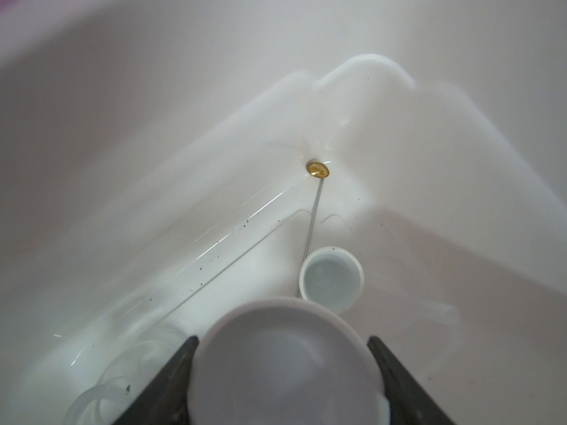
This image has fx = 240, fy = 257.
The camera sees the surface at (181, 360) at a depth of 8.0 centimeters.
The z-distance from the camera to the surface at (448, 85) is 12.2 centimeters.
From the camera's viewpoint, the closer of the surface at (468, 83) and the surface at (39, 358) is the surface at (468, 83).
